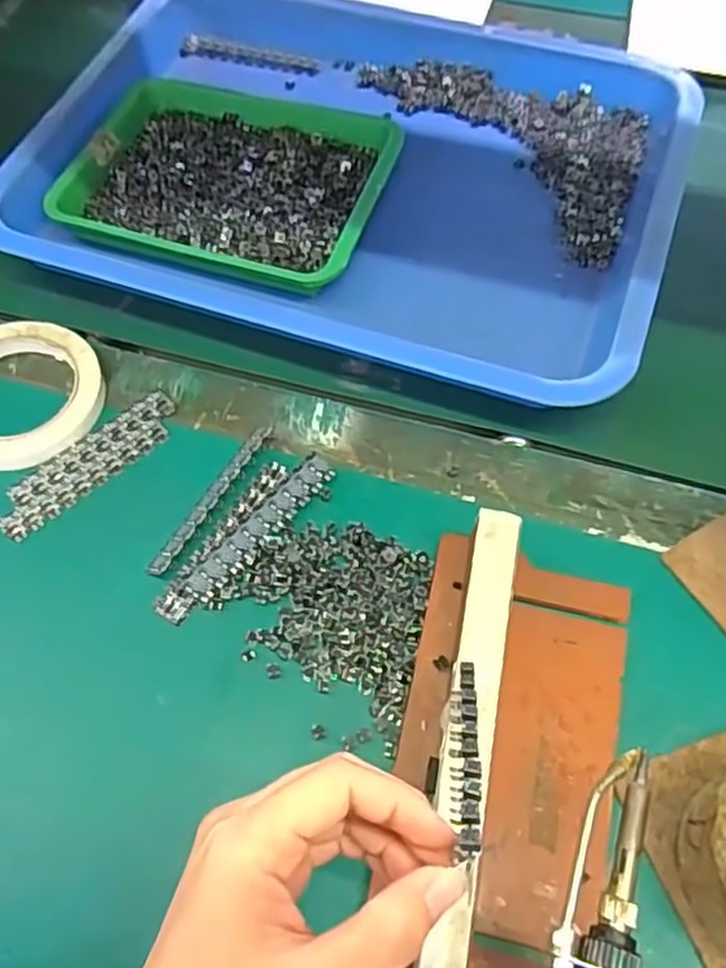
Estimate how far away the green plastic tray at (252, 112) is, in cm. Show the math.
Opposite edges: (88, 143), (372, 213)
True span ≈ 21.0 cm
Span in the image = √((372 - 88)² + (213 - 143)²) = 292 px
Focal length ≈ 730 px
Depth = focal length × true span / span in the image = 730 × 21.0 / 292 = 52.5 cm
